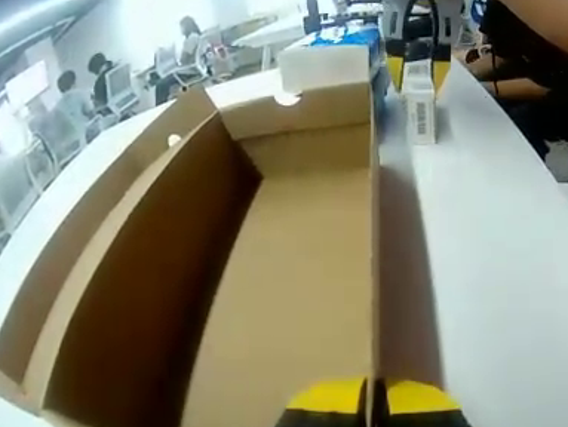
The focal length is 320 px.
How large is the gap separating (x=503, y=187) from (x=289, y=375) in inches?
9.43

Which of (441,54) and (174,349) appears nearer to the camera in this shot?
(174,349)

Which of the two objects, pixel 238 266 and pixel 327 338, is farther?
pixel 238 266

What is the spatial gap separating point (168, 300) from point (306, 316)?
103mm

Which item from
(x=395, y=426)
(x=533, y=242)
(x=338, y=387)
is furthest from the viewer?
(x=533, y=242)

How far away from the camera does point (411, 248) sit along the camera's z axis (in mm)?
217

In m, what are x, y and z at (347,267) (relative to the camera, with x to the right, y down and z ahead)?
(0.045, 0.039, 0.219)

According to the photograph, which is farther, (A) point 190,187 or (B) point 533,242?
(A) point 190,187

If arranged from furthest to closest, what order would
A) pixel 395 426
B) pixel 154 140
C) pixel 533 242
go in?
1. pixel 154 140
2. pixel 533 242
3. pixel 395 426

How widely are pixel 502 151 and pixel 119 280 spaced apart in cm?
36.3

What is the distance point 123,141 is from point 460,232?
2.701 ft

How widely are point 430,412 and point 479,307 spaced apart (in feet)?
0.404

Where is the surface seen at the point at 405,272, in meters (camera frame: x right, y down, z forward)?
(0.084, 0.041, 0.203)

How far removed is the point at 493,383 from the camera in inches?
4.89

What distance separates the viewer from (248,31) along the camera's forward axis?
12.558 ft

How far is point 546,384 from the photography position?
10.7 centimetres

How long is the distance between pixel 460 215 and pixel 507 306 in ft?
0.299

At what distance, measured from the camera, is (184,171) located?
25.3 cm

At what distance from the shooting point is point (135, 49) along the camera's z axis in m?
3.953

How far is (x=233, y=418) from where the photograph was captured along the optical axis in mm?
159

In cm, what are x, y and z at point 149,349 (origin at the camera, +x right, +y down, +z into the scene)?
(-9.7, 8.6, 18.6)

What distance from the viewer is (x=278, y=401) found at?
160 millimetres

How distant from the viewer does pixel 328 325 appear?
7.41 inches
